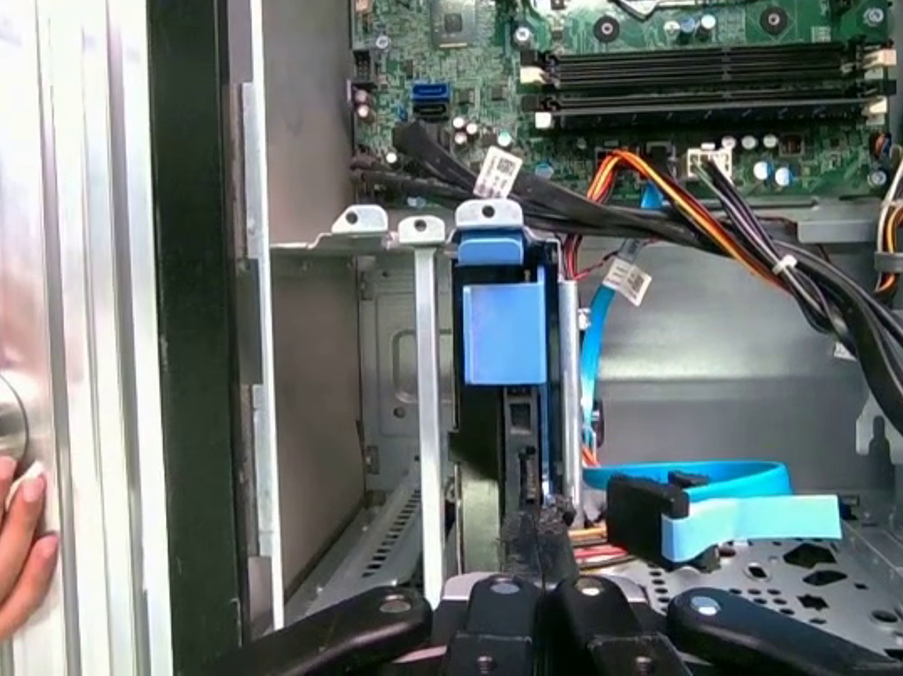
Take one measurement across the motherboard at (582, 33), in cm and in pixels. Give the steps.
Actual size ≈ 24.5 cm
Edges: (353, 33), (890, 33)
Apparent size = 890 - 353 = 537 px
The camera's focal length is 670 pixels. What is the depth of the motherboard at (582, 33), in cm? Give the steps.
Depth = focal length · actual size / apparent size = 670 · 24.5 / 537 = 30.6 cm
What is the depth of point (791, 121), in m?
0.297
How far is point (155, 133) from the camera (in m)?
0.162
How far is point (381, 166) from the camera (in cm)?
28.0
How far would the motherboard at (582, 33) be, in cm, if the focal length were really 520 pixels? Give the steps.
Depth = focal length · actual size / apparent size = 520 · 24.5 / 537 = 23.7 cm
